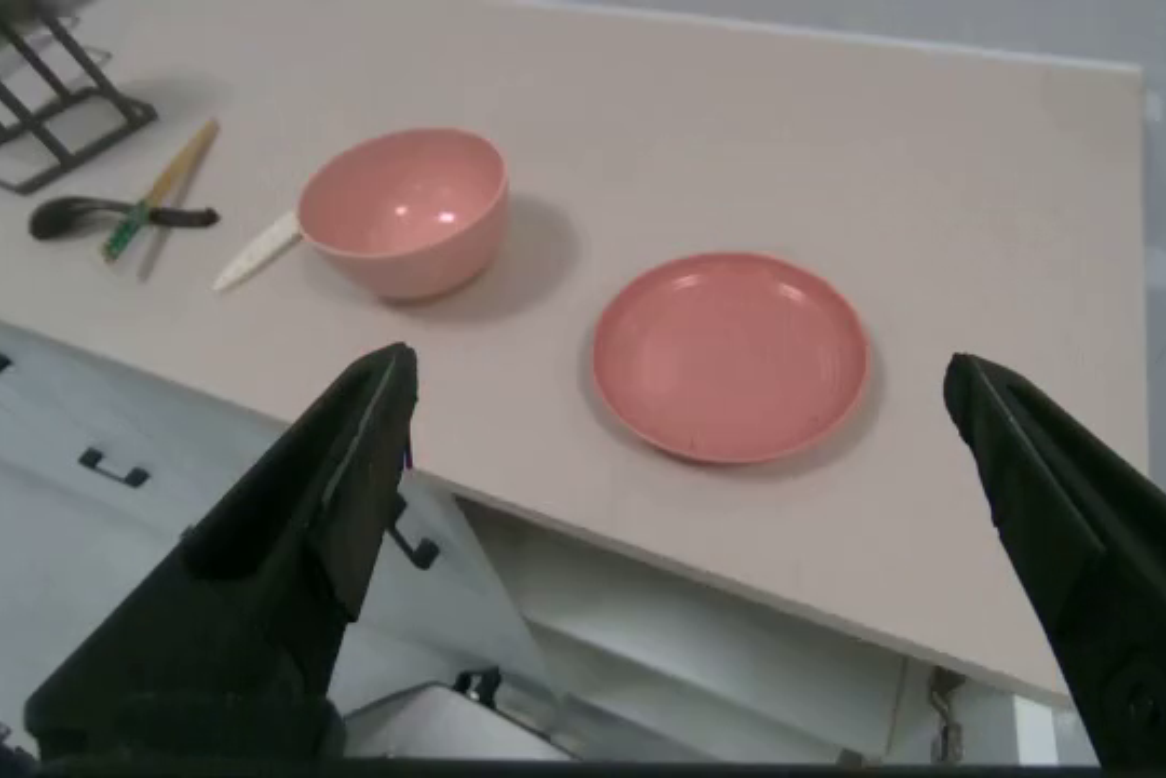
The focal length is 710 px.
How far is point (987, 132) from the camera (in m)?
0.592
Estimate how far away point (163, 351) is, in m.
0.496
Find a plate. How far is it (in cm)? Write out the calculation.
Position in the image: (733, 355)
Endpoints: (590, 358), (869, 358)
Size in the image = 869 − 590 = 279 px
Actual size ≈ 17.1 cm
Depth = focal length × actual size ÷ size in the image = 710 × 17.1 ÷ 279 = 43.5 cm
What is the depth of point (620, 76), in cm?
68.8
